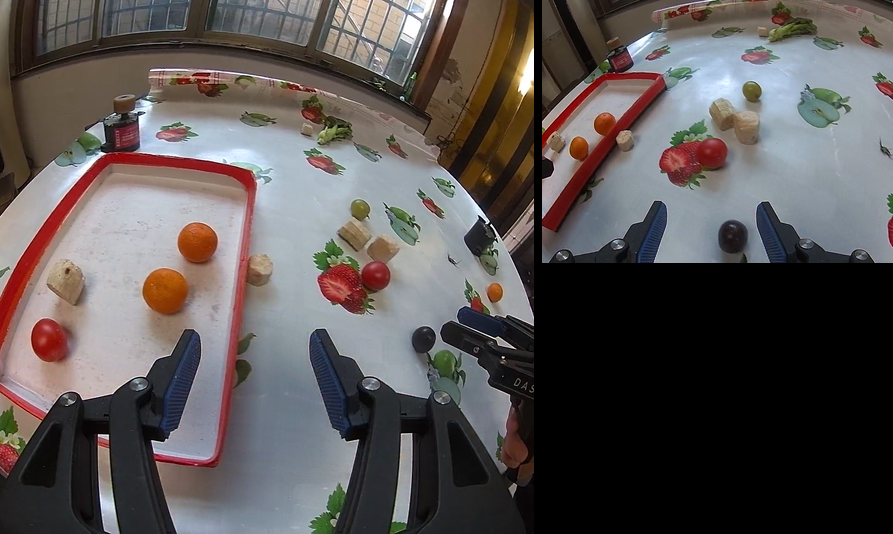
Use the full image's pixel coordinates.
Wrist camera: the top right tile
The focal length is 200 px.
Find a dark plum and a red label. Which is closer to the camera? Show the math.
Dark plum: pixel (733, 236), depth ≈ 14.4 cm
Red label: pixel (621, 59), depth ≈ 41.9 cm
Depths: 14.4 < 41.9
Closer: dark plum
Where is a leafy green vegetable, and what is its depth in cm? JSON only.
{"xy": [794, 28], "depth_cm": 38.2}
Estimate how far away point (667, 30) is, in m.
0.592
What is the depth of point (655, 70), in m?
0.397
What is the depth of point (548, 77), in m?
1.444
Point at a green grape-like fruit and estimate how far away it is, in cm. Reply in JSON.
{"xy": [751, 90], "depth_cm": 25.1}
